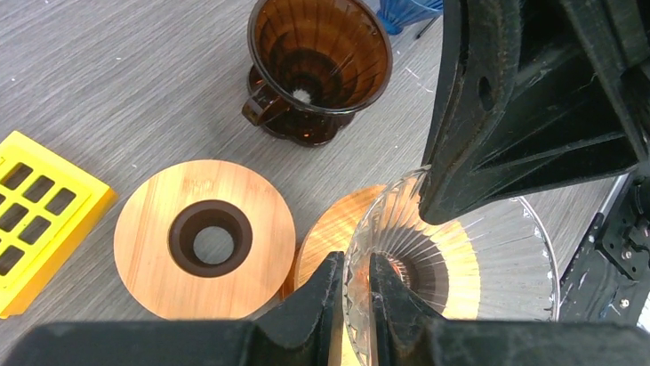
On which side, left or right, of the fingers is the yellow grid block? Left
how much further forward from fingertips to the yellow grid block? 6.9 centimeters
